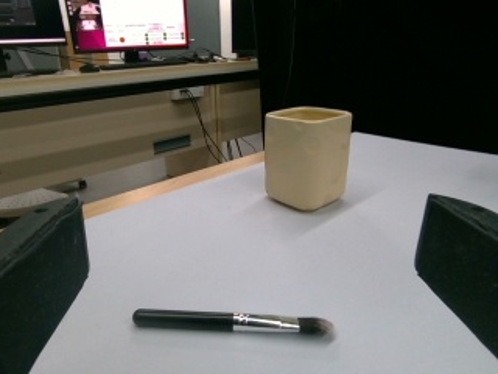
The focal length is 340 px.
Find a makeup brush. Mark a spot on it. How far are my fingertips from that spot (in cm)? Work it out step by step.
Where the fingertips would meet: at (244, 209), depth: about 11.4 cm
Makeup brush: at (232, 321), depth: about 23.7 cm
Forward = object depth - fingertip depth = 23.7 - 11.4 = 12.3 cm
Right of the fingertips: about 0.3 cm
Down from the fingertips: about 8.7 cm
Total distance = sqrt(forward^2 + right^2 + down^2) = sqrt(12.3^2 + 0.3^2 + 8.7^2) = 15.1 cm
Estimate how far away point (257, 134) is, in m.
2.08
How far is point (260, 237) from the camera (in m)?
0.36
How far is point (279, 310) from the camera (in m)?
0.26
